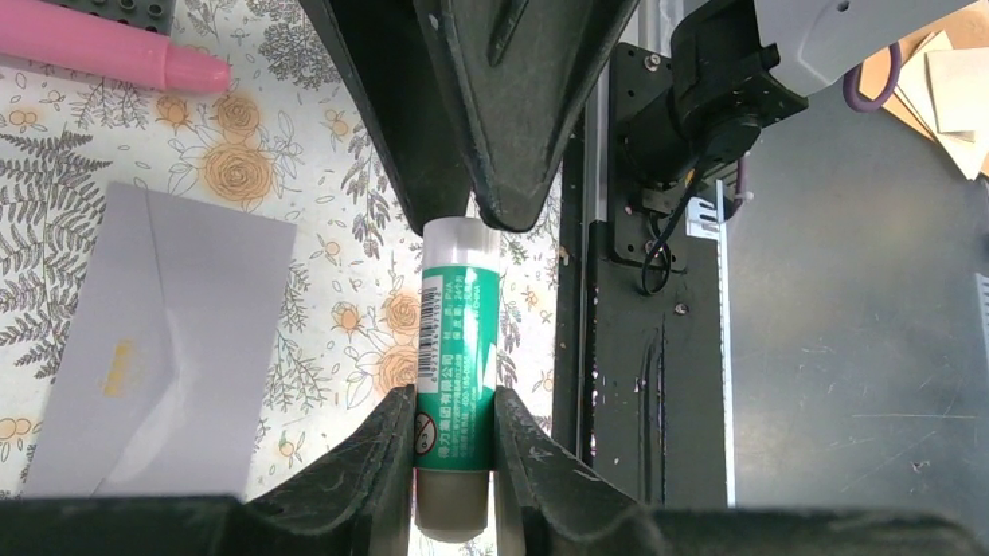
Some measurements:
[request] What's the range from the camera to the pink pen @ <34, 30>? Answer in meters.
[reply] That's 0.32m.
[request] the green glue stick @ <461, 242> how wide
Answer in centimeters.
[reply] It's about 2cm across.
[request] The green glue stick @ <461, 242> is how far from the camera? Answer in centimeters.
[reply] I'd estimate 14cm.
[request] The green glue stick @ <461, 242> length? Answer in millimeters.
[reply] It measures roughly 75mm.
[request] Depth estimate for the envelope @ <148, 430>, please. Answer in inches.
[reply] Looks like 13in.
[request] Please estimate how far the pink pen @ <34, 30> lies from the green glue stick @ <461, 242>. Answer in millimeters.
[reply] Roughly 339mm in a straight line.
